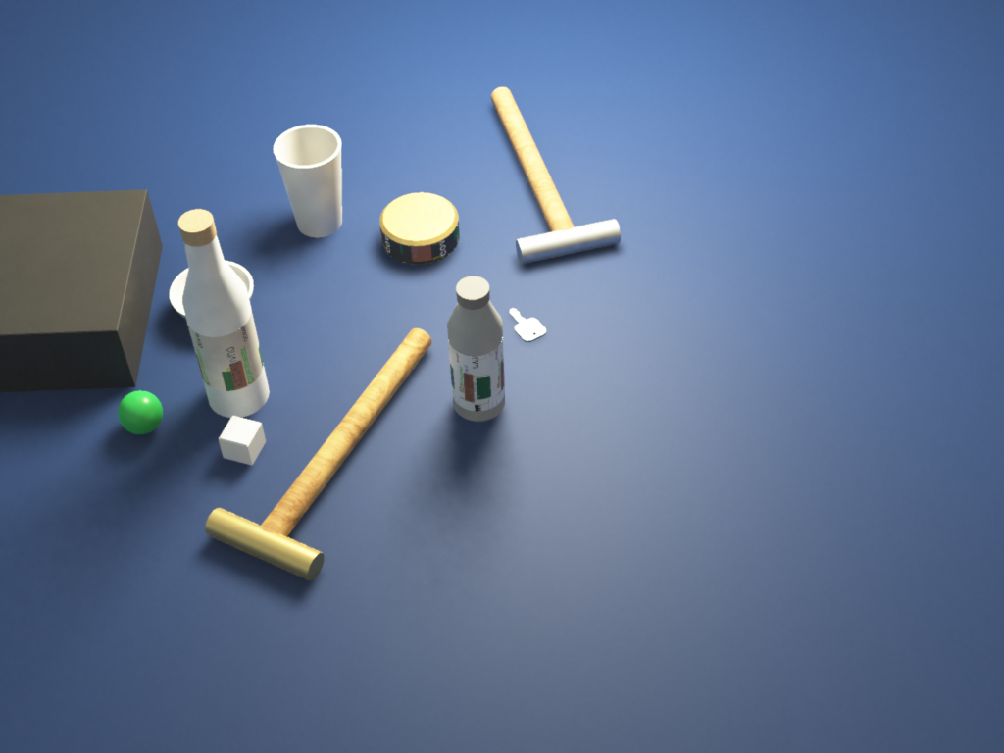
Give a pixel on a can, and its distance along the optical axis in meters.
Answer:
[420, 228], 1.517 meters

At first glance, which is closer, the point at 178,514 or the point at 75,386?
the point at 178,514

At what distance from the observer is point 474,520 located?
4.273 ft

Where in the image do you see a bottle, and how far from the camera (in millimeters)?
[221, 323], 1295 millimeters

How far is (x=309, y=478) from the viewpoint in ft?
4.29

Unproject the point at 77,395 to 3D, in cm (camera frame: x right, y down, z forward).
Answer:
(-42.3, 1.9, 141.7)

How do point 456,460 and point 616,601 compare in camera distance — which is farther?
point 456,460

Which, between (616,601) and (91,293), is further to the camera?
(91,293)

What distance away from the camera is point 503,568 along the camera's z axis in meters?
1.27

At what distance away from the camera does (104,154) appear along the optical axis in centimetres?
167.0

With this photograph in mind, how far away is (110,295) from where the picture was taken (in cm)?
139.3

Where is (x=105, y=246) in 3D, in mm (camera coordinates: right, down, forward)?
(-402, -132, 1441)

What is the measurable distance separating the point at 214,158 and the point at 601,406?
1.917ft

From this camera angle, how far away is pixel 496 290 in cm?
150.1

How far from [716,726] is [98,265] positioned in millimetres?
749

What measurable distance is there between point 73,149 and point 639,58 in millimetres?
696

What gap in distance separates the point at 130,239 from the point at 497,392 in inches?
16.26

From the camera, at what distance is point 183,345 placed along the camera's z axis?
145.9 centimetres

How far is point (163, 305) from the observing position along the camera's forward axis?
1.50 meters
